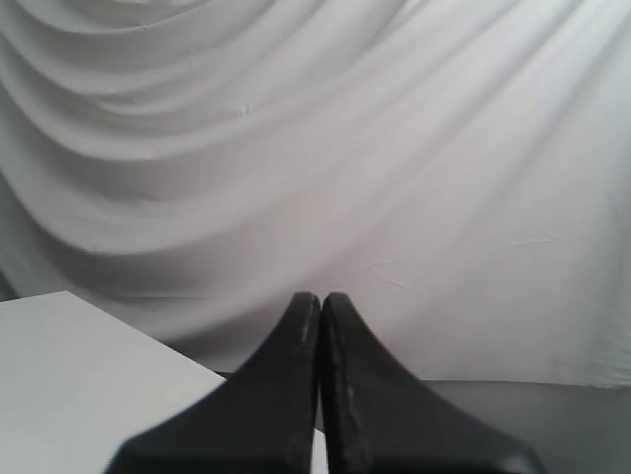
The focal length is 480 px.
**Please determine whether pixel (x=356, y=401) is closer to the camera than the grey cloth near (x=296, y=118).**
Yes.

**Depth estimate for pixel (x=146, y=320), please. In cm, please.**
Its depth is about 107.3 cm.

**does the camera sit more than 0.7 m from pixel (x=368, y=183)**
Yes.

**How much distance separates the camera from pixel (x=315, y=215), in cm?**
95.9 cm.

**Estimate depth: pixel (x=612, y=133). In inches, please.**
Roughly 32.0 in from the viewpoint.

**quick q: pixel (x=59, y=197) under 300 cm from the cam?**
Yes.

